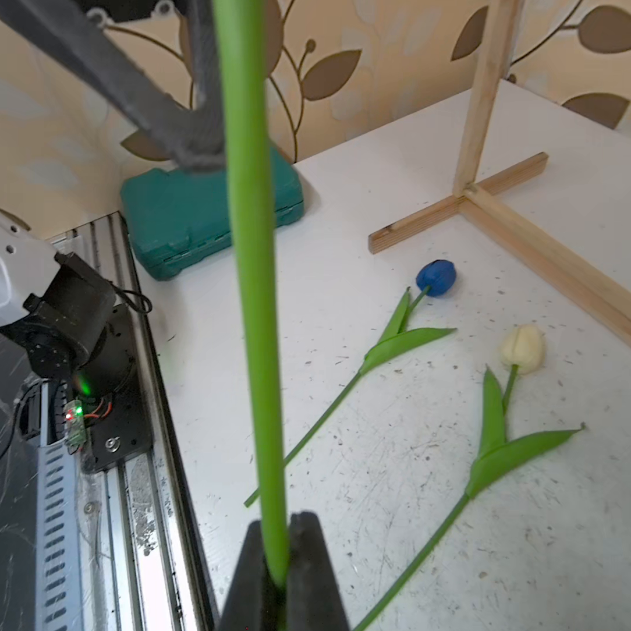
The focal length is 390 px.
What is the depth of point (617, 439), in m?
0.323
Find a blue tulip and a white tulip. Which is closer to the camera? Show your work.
Blue tulip: at (436, 278), depth ≈ 42.2 cm
White tulip: at (525, 346), depth ≈ 36.4 cm
Compare the depths: 36.4 < 42.2
Closer: white tulip
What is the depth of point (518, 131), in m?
0.583
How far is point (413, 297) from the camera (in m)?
0.445
